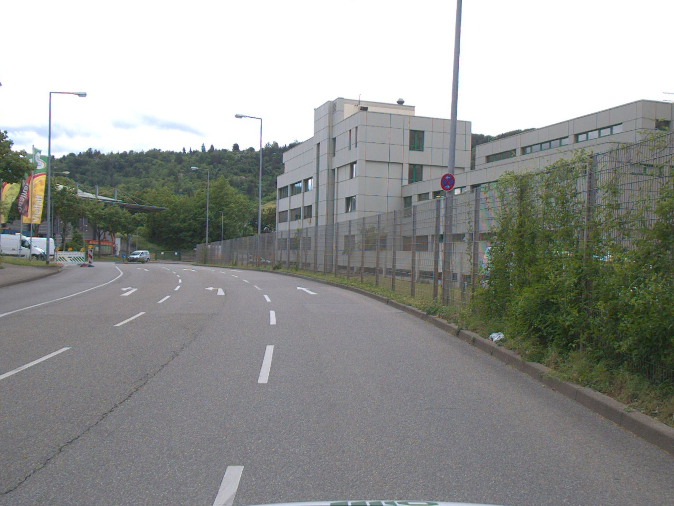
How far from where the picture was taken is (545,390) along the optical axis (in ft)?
25.0

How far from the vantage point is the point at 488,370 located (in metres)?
8.78

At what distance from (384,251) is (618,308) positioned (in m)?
15.5

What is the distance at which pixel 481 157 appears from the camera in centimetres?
6726

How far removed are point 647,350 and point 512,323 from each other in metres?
3.34

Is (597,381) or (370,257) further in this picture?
(370,257)

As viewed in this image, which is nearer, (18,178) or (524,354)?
(524,354)

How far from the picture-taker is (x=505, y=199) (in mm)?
11906

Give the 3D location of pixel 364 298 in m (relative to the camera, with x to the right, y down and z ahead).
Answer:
(0.89, 1.39, 21.91)

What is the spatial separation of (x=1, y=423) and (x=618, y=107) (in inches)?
1974

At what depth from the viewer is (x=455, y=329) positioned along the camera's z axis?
1252 cm

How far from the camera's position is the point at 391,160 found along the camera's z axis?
7313cm

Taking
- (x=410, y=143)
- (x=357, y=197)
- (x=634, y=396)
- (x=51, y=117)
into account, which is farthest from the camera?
(x=410, y=143)

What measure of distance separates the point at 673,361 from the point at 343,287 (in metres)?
21.0

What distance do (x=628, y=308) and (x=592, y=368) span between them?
80 cm

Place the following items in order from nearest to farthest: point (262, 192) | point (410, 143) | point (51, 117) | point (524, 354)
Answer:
point (524, 354) < point (51, 117) < point (262, 192) < point (410, 143)

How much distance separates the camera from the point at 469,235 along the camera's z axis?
14120 mm

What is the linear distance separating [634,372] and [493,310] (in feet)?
17.9

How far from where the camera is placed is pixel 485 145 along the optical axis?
2631 inches

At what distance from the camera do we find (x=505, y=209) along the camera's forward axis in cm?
1183

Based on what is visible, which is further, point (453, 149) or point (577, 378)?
point (453, 149)

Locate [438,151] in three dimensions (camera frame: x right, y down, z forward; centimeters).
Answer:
(1122, -1067, 7487)

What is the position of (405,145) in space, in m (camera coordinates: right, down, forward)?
(7.48, -11.14, 73.66)
